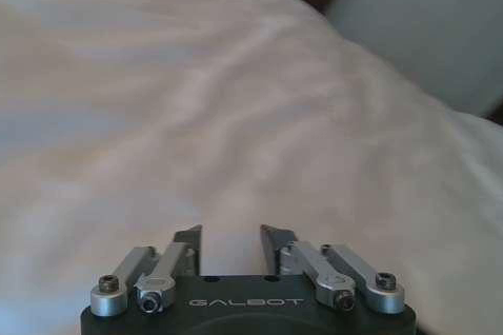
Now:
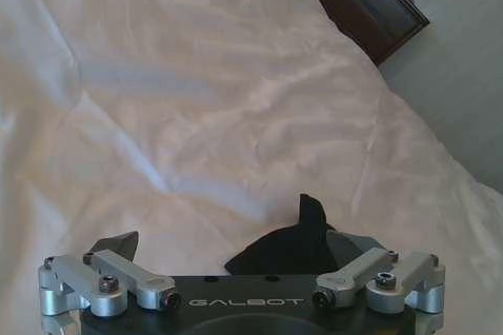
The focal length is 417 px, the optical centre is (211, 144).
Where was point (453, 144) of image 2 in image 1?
[415, 75]
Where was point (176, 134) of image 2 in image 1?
[44, 213]
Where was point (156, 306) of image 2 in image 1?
moved
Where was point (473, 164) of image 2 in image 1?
[438, 90]
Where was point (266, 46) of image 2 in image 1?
[187, 27]
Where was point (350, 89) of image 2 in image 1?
[301, 50]
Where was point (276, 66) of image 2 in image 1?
[204, 50]
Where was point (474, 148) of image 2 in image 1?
[435, 73]
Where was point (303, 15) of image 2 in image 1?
out of view
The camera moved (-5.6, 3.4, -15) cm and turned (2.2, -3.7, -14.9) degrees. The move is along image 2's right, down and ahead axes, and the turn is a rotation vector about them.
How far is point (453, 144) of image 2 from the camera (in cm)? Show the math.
Match in image 1: (415, 75)
Lens distortion: small
With the camera's turn undone = (415, 75) rotated by (-2.2, 3.7, 14.9) degrees = (458, 149)
Shift in x = 458 - 453 = 5 px, too small to triangulate
Estimated depth ~ 328.8 cm
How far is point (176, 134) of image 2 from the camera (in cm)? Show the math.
Match in image 1: (44, 213)
Lens distortion: small
With the camera's turn undone = (44, 213) rotated by (-2.2, 3.7, 14.9) degrees = (60, 186)
Shift in x = 60 - 176 = -116 px
Pixels from centre = 60 - 211 = -151 px
Depth = (focal length * move right - pixels from centre * move ahead) / shift = (417 * (-5.6) - (-151) * (-15)) / (-116) = (-2335.2 - 2265) / (-116) = -4600.2 / (-116) = 39.7 cm
